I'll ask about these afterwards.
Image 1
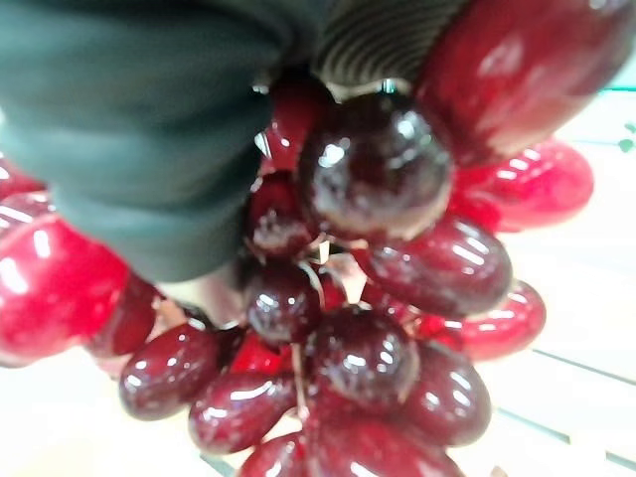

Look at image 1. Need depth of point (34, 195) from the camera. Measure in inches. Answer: 3.3 inches
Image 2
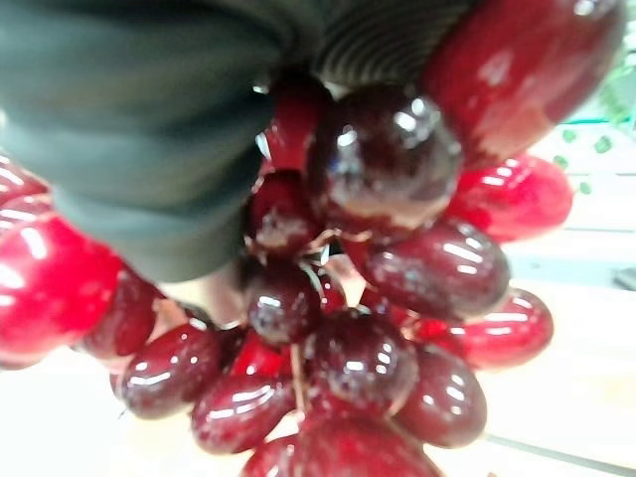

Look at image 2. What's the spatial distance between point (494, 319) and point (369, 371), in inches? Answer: 1.9 inches
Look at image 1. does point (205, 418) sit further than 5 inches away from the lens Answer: No
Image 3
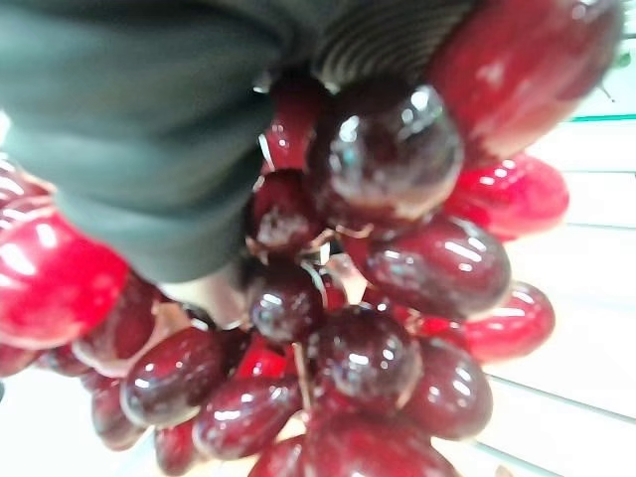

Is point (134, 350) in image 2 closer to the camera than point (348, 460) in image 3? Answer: No
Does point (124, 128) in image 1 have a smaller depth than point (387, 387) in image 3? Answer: Yes
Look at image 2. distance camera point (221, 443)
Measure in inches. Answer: 3.4 inches
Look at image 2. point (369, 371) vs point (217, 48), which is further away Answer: Point (369, 371)
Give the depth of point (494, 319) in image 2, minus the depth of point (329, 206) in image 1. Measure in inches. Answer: 1.2 inches
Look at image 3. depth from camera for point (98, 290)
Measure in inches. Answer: 2.8 inches
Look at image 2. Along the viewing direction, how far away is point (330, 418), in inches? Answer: 2.9 inches
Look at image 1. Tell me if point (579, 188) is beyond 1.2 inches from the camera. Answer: Yes
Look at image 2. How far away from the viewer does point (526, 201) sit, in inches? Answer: 3.1 inches
